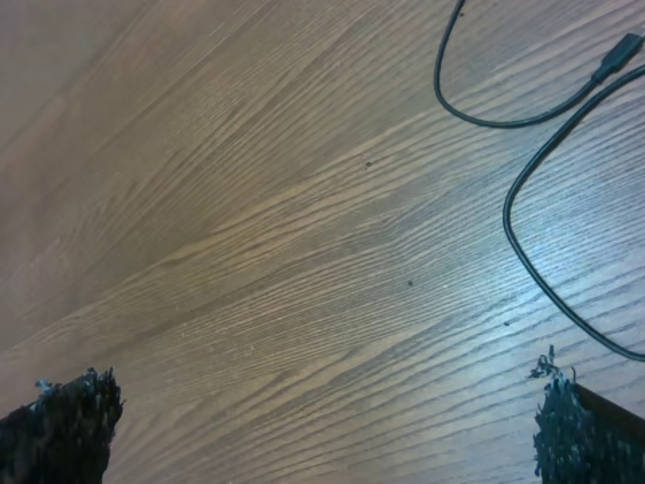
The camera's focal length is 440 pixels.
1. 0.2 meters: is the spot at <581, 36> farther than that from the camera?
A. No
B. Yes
B
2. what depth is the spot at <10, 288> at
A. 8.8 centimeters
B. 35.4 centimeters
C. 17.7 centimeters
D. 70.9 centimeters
D
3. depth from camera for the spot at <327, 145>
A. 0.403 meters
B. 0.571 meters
A
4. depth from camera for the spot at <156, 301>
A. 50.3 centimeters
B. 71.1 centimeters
A
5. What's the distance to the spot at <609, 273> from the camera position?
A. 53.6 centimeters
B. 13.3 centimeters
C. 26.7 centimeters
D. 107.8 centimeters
C
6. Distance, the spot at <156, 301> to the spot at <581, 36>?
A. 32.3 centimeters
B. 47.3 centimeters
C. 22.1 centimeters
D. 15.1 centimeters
B
